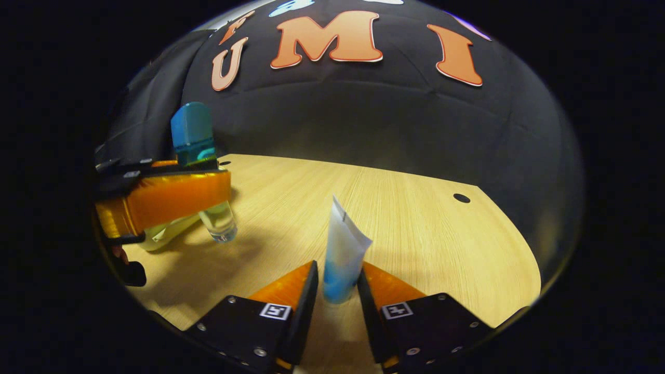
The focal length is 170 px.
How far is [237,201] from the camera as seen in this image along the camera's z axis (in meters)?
0.33

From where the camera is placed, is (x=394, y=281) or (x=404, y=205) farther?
(x=404, y=205)

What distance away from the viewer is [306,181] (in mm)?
432

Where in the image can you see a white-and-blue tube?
(343, 255)

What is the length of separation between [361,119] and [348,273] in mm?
452

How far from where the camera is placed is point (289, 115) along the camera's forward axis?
486 mm

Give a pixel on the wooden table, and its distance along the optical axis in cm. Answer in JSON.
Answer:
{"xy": [415, 228], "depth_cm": 26.3}

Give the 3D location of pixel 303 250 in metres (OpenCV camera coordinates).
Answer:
(-0.042, 0.094, 0.218)

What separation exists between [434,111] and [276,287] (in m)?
0.53

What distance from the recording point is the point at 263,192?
37.0cm

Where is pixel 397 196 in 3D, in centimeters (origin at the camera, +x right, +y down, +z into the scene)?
(14.8, 1.2, 36.9)

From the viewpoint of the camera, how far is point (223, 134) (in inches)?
23.86

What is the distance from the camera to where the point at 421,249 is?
0.707ft

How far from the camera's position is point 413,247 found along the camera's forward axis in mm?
221

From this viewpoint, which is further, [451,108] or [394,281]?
[451,108]

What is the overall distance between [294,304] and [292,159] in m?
0.58

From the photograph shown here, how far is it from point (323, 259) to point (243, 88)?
684mm

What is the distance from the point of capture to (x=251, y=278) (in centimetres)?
16.4

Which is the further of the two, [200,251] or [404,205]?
[404,205]
